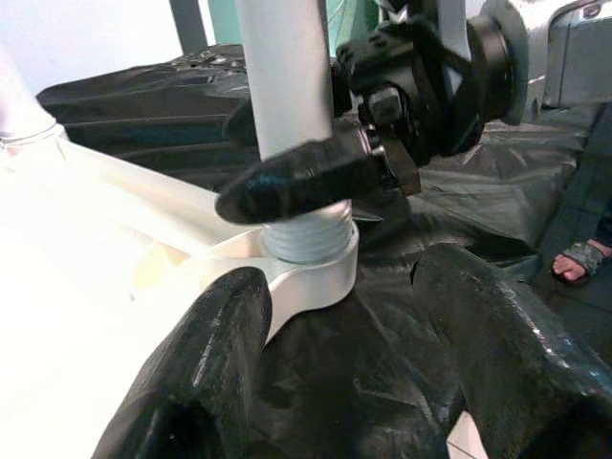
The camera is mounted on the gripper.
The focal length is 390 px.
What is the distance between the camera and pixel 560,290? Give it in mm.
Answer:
Maybe 906 mm.
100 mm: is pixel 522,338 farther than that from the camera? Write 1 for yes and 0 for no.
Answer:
0
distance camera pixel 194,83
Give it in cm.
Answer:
Roughly 50 cm.
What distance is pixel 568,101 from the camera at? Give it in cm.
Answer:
Somewhere near 17 cm.
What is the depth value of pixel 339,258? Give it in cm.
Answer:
Roughly 20 cm from the viewpoint.
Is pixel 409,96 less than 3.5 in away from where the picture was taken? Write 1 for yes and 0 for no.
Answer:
0
